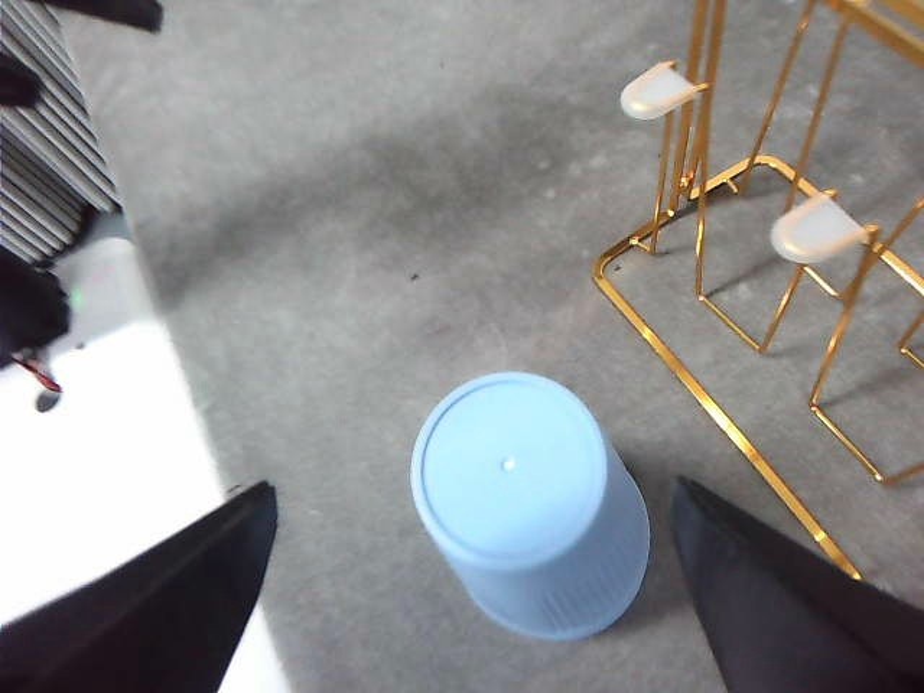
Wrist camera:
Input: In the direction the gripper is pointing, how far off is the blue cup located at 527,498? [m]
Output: Approx. 0.048 meters.
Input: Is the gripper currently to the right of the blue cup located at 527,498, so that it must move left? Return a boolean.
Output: False
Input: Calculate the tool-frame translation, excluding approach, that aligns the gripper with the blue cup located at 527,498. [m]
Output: Right by 0.014 meters / down by 0.033 meters.
